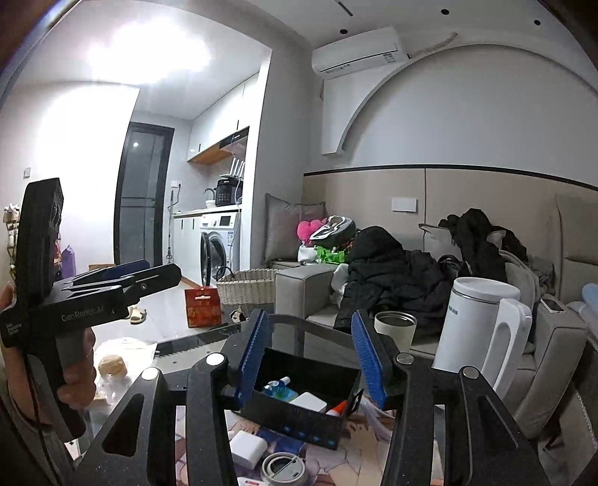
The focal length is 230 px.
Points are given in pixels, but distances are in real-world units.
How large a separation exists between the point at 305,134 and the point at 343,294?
1.516 m

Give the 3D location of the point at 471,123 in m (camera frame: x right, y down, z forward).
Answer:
(1.072, -0.903, 1.036)

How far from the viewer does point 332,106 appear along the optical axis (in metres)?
1.603

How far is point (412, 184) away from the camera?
4.420ft

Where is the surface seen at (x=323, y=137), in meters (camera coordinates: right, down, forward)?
(0.112, -1.001, 1.693)

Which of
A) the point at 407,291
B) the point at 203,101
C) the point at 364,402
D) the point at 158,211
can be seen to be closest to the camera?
the point at 364,402

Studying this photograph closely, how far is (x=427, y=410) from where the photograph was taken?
0.047 meters

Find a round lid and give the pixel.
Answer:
(284, 467)

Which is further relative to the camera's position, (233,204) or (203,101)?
(203,101)

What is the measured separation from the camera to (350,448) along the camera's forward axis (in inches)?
9.14

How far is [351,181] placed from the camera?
64.32 inches

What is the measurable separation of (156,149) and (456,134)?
338.4 cm

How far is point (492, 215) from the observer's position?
3.349ft

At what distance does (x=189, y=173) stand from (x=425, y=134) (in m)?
3.011

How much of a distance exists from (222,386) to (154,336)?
1.605m

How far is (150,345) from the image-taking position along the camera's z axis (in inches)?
16.24

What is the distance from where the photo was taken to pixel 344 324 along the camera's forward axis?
82.8cm

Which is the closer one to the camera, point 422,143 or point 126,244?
point 422,143
